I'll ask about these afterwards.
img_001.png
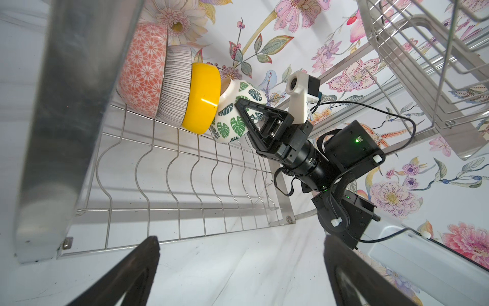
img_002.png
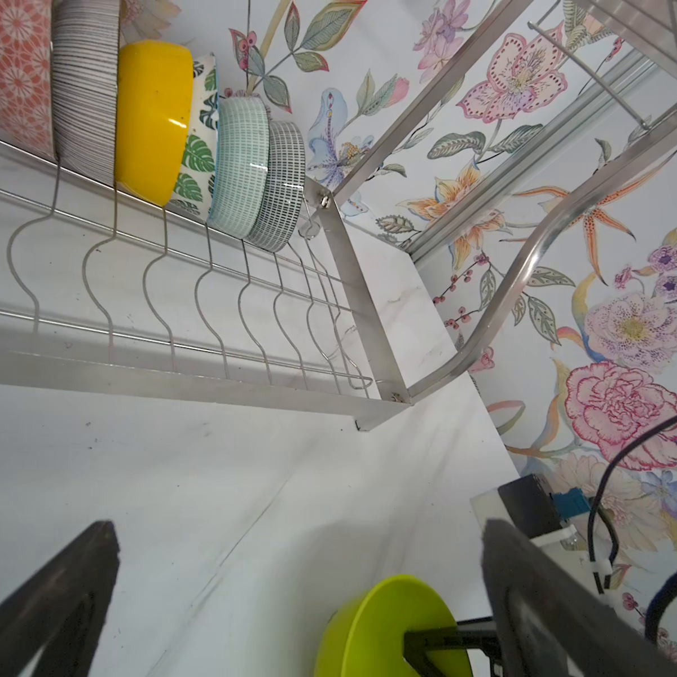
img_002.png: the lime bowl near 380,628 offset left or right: Right: 5 centimetres
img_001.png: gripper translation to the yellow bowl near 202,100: Left: 6 centimetres, up: 4 centimetres and forward: 18 centimetres
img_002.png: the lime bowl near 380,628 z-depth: 26 centimetres
